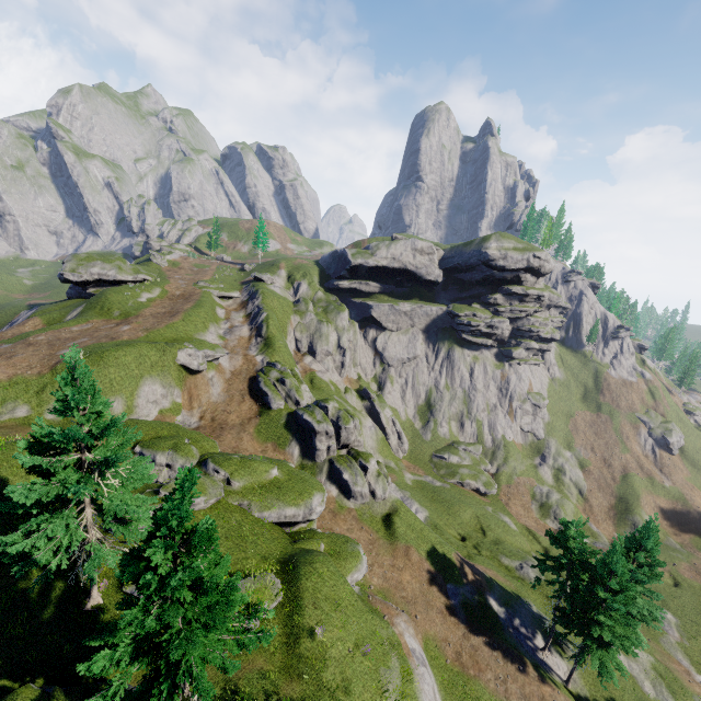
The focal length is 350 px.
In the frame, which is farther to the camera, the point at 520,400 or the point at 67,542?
the point at 520,400

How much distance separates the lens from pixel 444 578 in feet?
105

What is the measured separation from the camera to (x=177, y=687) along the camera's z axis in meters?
10.2

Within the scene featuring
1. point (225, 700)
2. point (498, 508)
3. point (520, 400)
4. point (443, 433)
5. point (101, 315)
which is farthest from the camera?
point (520, 400)

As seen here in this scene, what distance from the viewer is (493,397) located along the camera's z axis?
71750 millimetres

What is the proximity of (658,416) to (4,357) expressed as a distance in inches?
4366

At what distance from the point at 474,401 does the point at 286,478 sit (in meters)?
52.7

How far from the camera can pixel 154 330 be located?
45.2 metres

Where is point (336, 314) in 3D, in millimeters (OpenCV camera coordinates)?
(-2622, -6817, 67125)

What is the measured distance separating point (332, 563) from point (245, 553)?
17.0ft

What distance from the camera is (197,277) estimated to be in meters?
67.1

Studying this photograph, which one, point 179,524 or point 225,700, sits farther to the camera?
point 225,700

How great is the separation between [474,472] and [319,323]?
3800 centimetres

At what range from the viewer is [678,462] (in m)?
71.4

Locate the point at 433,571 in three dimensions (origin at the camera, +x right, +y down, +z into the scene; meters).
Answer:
(7.60, 20.29, 32.22)

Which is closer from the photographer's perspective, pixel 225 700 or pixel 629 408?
pixel 225 700

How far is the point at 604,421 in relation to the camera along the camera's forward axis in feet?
246

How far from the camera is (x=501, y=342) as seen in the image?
75.1 metres

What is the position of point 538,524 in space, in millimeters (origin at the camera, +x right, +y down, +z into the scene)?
(30448, 28140, 56812)

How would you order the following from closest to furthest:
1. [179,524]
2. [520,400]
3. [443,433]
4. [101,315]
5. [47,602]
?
[179,524] < [47,602] < [101,315] < [443,433] < [520,400]

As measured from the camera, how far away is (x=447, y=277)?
77438 millimetres

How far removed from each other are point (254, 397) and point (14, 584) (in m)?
28.1

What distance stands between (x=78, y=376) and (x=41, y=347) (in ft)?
113
